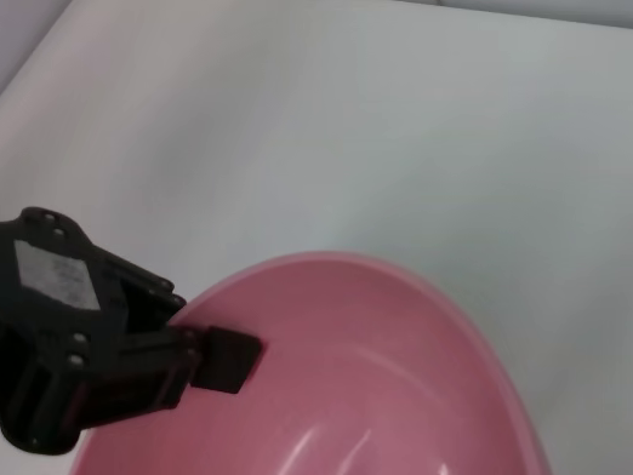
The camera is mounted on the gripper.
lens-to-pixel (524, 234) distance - 41.5 cm
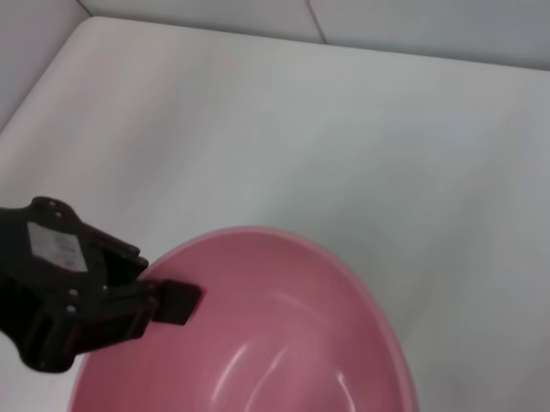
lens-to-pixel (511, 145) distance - 41.3 cm
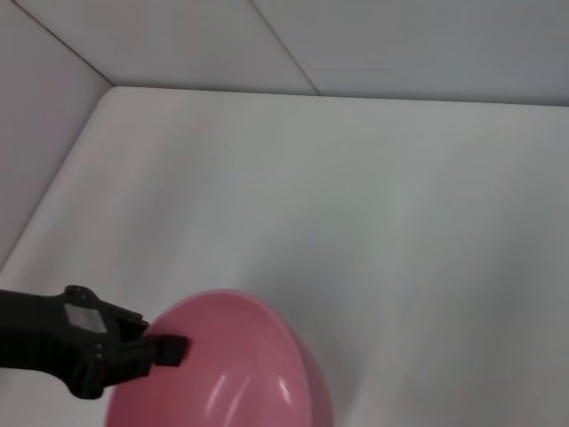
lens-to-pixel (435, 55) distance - 44.7 cm
